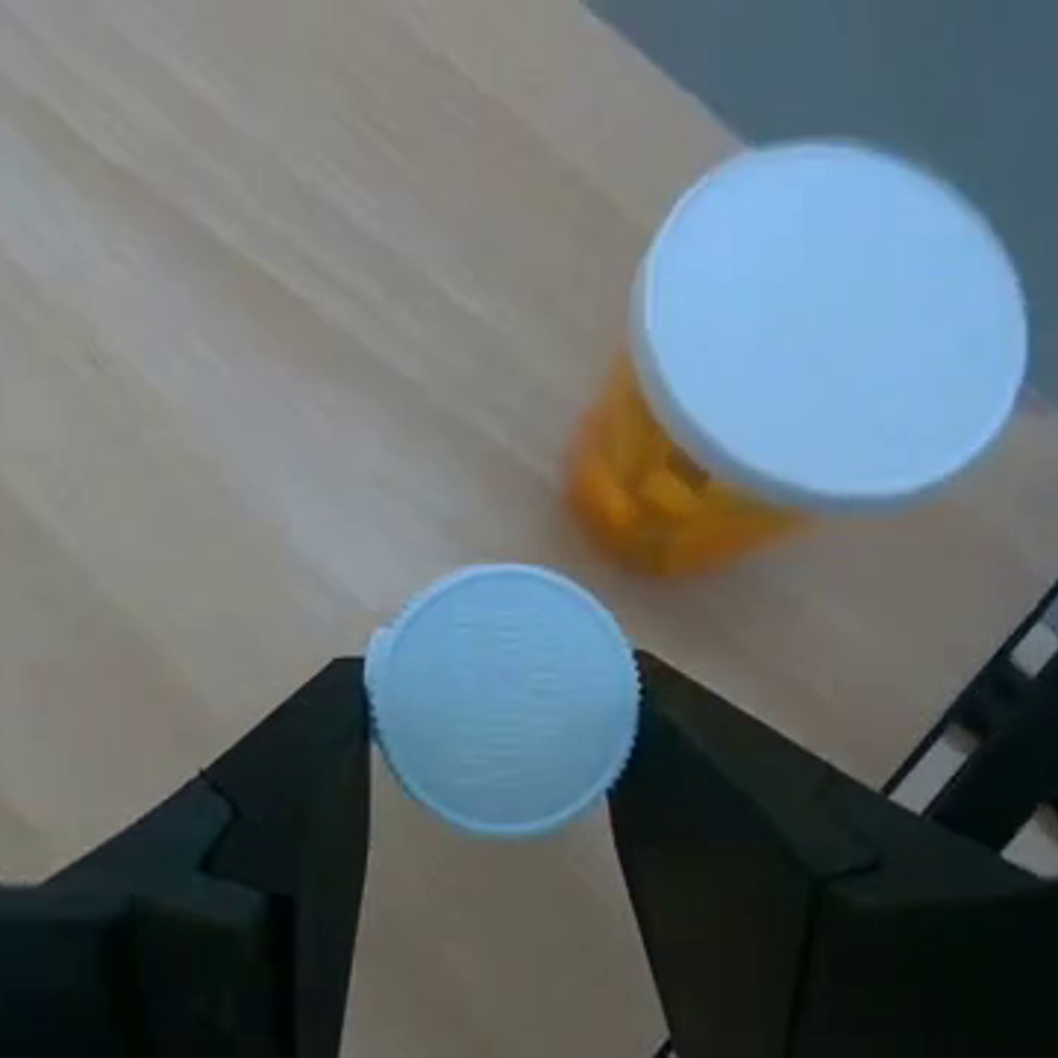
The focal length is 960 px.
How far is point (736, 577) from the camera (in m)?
0.170
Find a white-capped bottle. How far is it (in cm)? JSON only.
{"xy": [833, 330], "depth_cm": 10.9}
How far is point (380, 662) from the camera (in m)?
0.092
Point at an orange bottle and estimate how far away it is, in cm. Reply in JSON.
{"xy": [777, 371], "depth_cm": 10.8}
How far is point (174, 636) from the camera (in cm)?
16.5
